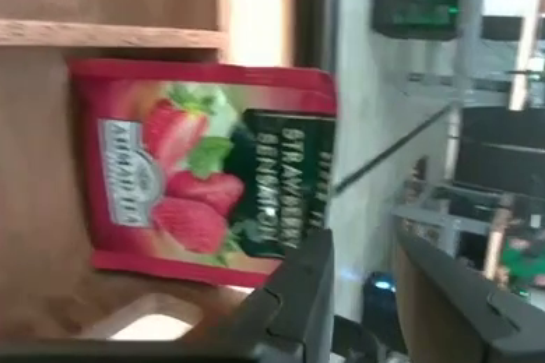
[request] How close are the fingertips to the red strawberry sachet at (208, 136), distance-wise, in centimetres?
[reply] 5
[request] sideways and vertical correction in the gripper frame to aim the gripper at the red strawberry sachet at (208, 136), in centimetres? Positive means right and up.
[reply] -4, 2
